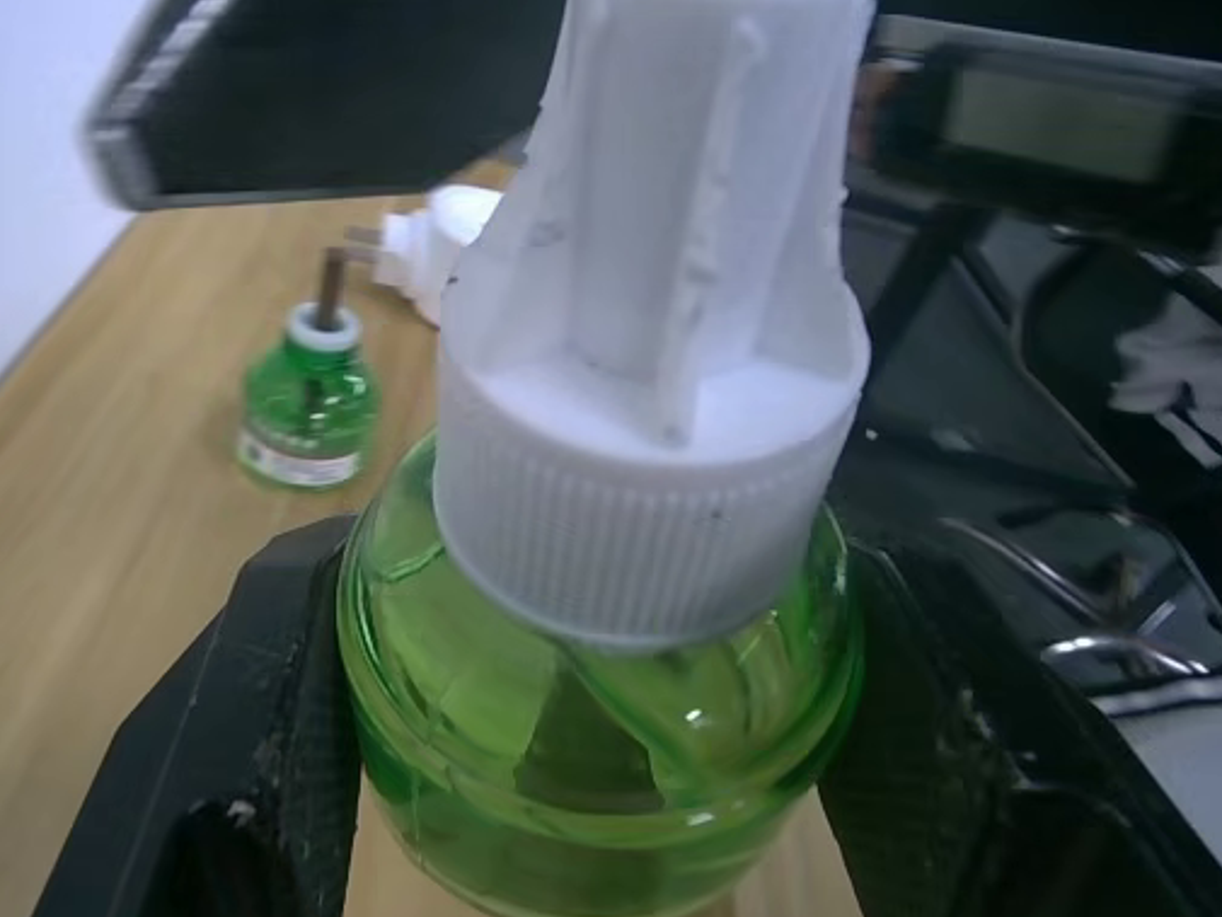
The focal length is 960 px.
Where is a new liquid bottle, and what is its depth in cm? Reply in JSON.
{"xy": [598, 625], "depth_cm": 6.3}
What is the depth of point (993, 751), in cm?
6.1
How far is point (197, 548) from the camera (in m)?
0.296
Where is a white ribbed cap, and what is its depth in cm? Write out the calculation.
Location: (656, 347)
Edge pixels: (461, 263), (841, 277)
Apparent span = √((841 − 461)² + (277 − 263)²) = 380 px
True span ≈ 2.3 cm
Distance from the camera = focal length × true span ÷ apparent span = 960 × 2.3 ÷ 380 = 5.8 cm
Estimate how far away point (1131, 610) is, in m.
1.121
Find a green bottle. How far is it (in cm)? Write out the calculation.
Location: (313, 395)
Edge pixels: (260, 362), (371, 375)
Apparent span = √((371 − 260)² + (375 − 362)²) = 112 px
True span ≈ 3.5 cm
Distance from the camera = focal length × true span ÷ apparent span = 960 × 3.5 ÷ 112 = 30.0 cm
